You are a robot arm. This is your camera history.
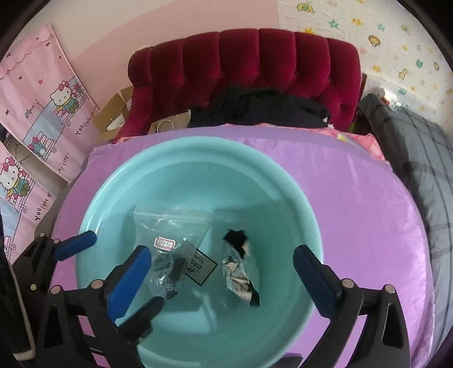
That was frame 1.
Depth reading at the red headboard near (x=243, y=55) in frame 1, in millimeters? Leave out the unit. 599
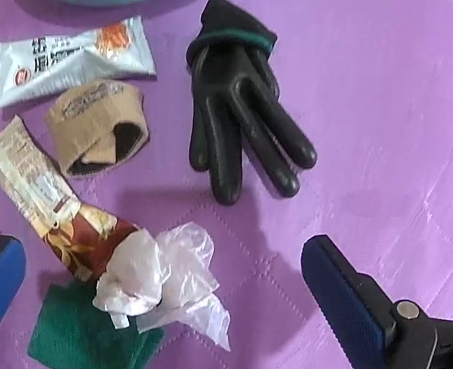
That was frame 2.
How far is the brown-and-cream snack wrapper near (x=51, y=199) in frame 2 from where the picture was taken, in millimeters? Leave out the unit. 192
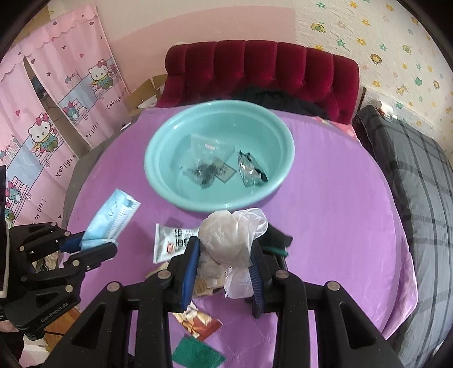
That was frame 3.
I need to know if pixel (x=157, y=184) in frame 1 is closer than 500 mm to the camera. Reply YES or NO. YES.
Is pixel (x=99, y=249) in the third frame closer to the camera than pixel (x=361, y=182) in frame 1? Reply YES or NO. YES.
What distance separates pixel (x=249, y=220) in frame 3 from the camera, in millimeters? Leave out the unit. 117
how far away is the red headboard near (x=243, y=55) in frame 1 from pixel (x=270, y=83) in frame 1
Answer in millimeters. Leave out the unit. 186
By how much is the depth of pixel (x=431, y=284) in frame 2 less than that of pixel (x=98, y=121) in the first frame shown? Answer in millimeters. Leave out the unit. 599
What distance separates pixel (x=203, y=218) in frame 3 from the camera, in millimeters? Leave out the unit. 325
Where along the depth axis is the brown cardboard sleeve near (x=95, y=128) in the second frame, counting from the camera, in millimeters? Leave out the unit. 191
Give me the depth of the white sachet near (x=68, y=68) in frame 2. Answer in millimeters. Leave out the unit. 220
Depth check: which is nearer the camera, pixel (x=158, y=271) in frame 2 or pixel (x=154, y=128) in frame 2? pixel (x=158, y=271) in frame 2
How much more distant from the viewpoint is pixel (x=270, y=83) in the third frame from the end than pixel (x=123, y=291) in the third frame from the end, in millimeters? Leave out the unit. 606
